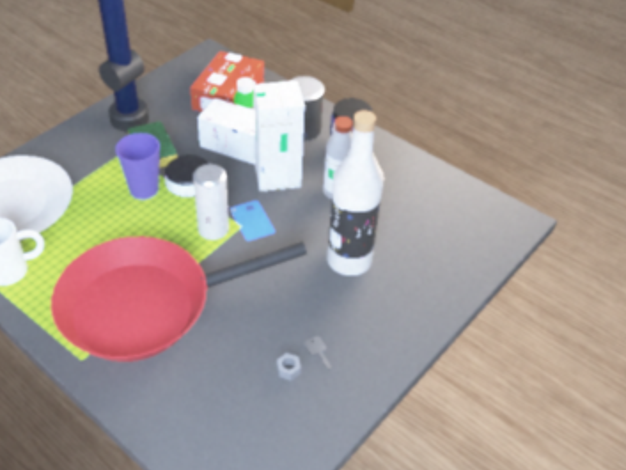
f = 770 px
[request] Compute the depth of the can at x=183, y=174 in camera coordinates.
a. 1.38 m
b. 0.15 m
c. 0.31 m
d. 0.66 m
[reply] a. 1.38 m
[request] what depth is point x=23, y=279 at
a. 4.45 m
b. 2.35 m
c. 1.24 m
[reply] c. 1.24 m
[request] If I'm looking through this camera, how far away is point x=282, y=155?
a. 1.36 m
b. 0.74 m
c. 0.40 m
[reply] a. 1.36 m
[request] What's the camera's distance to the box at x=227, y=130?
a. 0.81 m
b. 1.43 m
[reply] b. 1.43 m
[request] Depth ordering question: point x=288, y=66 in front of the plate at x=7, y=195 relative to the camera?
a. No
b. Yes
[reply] a. No
